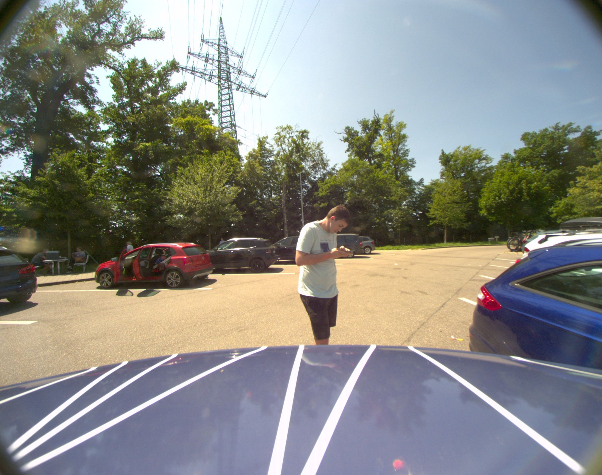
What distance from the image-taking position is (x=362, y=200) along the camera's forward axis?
27.9m

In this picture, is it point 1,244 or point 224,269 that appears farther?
point 1,244

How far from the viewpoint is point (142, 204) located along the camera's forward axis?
65.5 feet

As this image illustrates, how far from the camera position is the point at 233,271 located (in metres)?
10.8

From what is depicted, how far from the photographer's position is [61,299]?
657cm

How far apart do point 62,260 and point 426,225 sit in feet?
131

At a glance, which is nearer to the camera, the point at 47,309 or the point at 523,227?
the point at 47,309

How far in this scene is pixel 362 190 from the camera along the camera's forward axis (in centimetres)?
2899

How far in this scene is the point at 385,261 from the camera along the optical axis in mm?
13154

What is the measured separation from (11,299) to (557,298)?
9.46 m

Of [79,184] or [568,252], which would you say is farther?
[79,184]

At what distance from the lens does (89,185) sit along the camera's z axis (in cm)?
1224

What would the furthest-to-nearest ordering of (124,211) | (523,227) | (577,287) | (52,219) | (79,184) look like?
(523,227), (124,211), (79,184), (52,219), (577,287)

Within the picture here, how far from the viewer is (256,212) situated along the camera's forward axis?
22930 millimetres

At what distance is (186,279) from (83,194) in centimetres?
1076

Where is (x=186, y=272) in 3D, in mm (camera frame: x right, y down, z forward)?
(-3745, 1050, 6866)

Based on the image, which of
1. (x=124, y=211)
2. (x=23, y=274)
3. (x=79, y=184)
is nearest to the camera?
(x=23, y=274)

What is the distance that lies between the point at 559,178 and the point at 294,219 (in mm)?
62836

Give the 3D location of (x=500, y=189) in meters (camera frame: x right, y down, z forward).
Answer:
(23.46, -5.94, 24.97)

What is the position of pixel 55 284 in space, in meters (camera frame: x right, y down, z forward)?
(-9.66, 1.74, 8.27)

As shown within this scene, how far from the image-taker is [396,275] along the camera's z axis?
8.67 metres

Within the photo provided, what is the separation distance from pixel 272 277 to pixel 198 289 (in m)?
2.92

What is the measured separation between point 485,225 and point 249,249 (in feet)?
155
